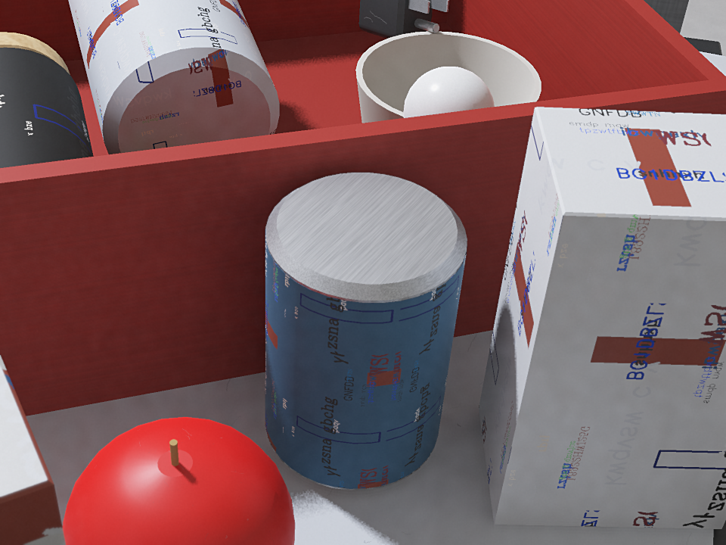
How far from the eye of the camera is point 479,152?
44.7 centimetres

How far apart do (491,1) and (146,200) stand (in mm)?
339

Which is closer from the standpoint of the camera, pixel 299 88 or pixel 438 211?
pixel 438 211

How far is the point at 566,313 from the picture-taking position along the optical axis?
0.360 meters

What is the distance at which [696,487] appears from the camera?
420 millimetres

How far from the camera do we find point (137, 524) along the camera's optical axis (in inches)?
13.48

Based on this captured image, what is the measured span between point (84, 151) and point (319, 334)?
16.3cm

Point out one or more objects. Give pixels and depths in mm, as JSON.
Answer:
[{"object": "can", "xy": [359, 326], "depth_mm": 379}]

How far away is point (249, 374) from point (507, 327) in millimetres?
129

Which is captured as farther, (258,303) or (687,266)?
(258,303)

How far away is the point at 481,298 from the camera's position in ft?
1.652

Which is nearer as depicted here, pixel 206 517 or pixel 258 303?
pixel 206 517

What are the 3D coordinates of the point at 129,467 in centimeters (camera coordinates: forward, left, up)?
(35.5, 7.6, -6.3)

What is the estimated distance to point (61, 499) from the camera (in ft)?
1.413

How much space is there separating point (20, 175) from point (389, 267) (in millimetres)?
137

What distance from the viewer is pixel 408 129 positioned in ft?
1.408

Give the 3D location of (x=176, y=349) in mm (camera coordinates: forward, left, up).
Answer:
(464, 79, -33)

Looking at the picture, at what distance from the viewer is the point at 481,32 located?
2.285 feet
